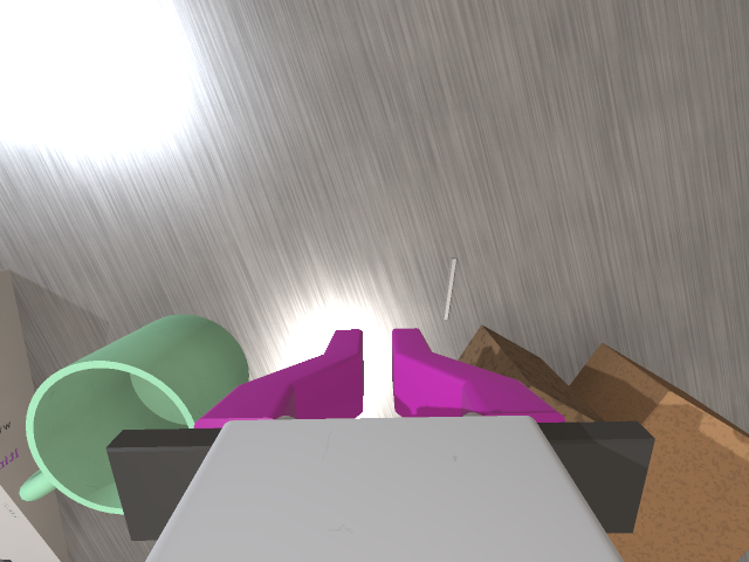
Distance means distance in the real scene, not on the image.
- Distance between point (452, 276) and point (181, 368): 14 cm
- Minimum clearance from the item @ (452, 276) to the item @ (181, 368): 11 cm
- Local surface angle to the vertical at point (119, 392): 1 degree
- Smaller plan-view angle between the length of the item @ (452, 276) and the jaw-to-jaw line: 83 degrees
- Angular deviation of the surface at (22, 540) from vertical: 73 degrees
